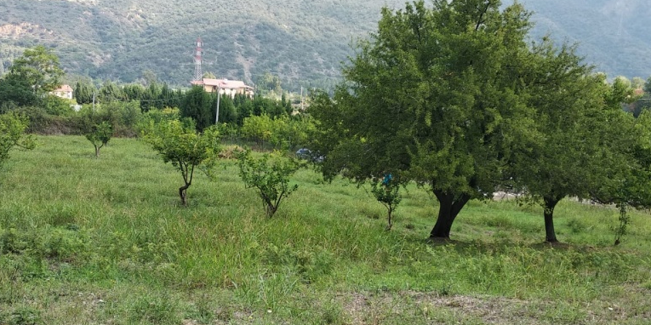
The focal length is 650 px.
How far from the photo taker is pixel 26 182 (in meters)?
18.4

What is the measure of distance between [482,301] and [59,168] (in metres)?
18.9

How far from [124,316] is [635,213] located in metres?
24.6

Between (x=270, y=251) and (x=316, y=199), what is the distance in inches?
461

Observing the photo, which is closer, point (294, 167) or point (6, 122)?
point (294, 167)

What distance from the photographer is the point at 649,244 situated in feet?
60.9

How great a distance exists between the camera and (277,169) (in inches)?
596

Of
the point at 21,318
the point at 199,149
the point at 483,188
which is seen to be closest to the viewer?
the point at 21,318

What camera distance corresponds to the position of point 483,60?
1416 cm

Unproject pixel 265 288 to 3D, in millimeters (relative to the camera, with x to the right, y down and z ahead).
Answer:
(-683, 1431, 7357)

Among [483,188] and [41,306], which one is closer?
[41,306]

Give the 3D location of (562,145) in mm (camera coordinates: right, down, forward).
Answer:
(5157, -362, 14101)

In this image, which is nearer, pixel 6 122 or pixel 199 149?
pixel 199 149

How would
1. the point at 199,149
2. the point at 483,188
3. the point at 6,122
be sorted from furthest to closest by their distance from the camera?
the point at 6,122 > the point at 199,149 > the point at 483,188

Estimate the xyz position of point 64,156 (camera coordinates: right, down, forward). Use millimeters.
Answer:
(-10653, -220, 26831)

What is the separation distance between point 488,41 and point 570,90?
259 centimetres

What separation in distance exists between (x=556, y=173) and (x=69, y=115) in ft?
145

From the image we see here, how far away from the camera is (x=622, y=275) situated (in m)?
10.7

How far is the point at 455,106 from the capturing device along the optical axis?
13316 mm

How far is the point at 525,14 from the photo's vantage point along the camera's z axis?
608 inches

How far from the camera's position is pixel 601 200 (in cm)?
1742

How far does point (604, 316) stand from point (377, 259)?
4.18 metres

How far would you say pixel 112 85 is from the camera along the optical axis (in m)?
76.3
